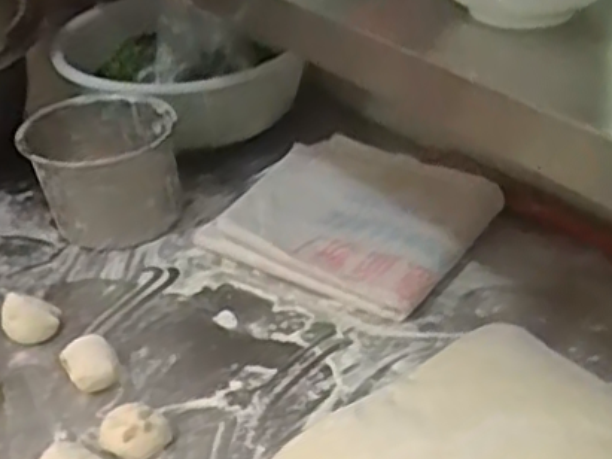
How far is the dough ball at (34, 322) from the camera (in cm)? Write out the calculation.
Edges: (0, 319), (61, 319)
True span ≈ 5.7 cm
Span in pixels = 61 − 0 = 61 px
Focal length ≈ 840 px
Depth = focal length × true span ÷ span in pixels = 840 × 5.7 ÷ 61 = 78.5 cm
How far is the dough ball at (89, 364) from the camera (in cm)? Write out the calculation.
Edges: (77, 337), (106, 390)
True span ≈ 5.2 cm
Span in pixels = √((106 − 77)² + (390 − 337)²) = 60 px
Depth = focal length × true span ÷ span in pixels = 840 × 5.2 ÷ 60 = 72.8 cm
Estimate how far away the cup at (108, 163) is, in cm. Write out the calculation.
Edges: (16, 148), (174, 148)
True span ≈ 16.8 cm
Span in pixels = 174 − 16 = 158 px
Depth = focal length × true span ÷ span in pixels = 840 × 16.8 ÷ 158 = 89.3 cm
